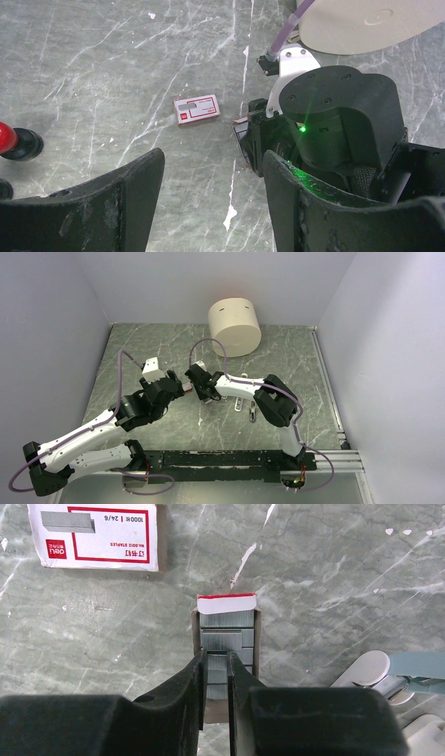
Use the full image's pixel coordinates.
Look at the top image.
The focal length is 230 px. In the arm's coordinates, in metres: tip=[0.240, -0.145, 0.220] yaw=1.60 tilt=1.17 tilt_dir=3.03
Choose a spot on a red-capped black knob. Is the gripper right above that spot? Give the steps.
Red-capped black knob: pixel (16, 142)
Going straight down, the gripper lands at: (172, 172)
Error right in the image ~ -0.186 m
Error up in the image ~ 0.027 m
Image right, in the arm's axes = (cos(yaw), sin(yaw)) = (cos(1.60), sin(1.60)) = (-0.029, 1.000)
Image up, in the arm's axes = (-sin(yaw), cos(yaw)) = (-1.000, -0.029)
Move = error right * image right + error up * image up = -0.186 * (-0.029, 1.000) + 0.027 * (-1.000, -0.029) = (-0.022, -0.187) m
New position = tip + move = (0.240, -0.145) + (-0.022, -0.187) = (0.218, -0.332) m
Length of the move = sqrt((-0.022)**2 + (-0.187)**2) = 0.188 m
Lined up (within 0.02 m)? 0.188 >= 0.02, so no
